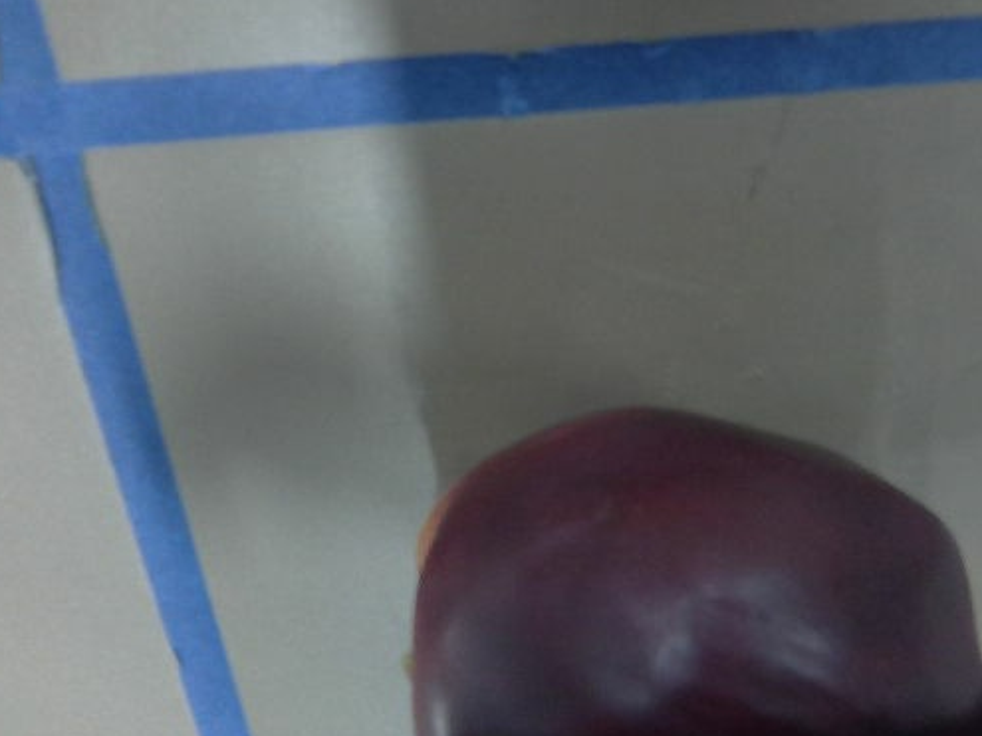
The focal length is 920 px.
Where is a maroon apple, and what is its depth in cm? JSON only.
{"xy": [693, 631], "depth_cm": 12.9}
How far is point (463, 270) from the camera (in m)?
0.15
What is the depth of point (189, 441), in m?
0.16
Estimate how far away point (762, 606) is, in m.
0.13
